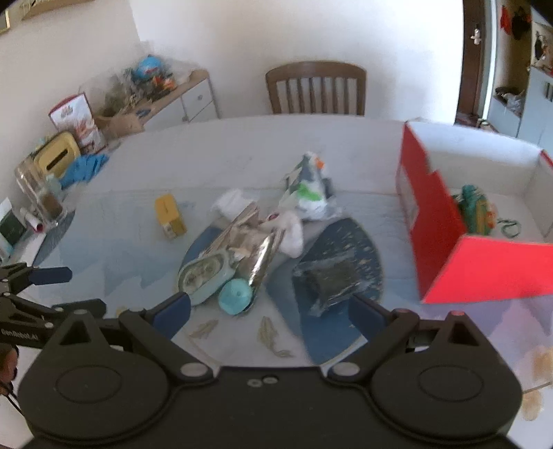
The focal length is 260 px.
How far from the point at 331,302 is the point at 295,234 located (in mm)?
88

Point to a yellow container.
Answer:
(57, 157)

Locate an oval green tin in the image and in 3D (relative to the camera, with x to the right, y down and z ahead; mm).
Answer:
(207, 272), at (-68, 39, 267)

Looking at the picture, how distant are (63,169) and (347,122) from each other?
836 millimetres

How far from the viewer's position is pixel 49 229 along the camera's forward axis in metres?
0.45

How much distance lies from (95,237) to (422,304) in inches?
20.55

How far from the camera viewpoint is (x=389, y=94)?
1031mm

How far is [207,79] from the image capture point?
1.12 m

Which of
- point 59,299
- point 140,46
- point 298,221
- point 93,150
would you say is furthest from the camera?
point 140,46

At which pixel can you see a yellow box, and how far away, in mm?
[169, 215], 349 mm

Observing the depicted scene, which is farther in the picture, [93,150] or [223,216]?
[93,150]

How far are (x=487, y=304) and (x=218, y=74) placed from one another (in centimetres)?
139.1

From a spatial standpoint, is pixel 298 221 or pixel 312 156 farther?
pixel 312 156

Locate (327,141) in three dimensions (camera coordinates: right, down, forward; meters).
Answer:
(0.111, -0.190, 0.481)

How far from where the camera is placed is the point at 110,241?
0.38 metres

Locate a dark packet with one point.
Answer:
[328, 280]

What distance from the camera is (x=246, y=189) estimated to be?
41.1 cm

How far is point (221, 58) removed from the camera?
1.05 meters

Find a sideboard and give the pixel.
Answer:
(166, 100)

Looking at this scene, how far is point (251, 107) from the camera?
124.6 centimetres

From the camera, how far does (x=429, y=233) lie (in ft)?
0.75

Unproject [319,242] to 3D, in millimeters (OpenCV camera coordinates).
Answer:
(60, 8, 315)

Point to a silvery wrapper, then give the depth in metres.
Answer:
(262, 259), 0.264 metres
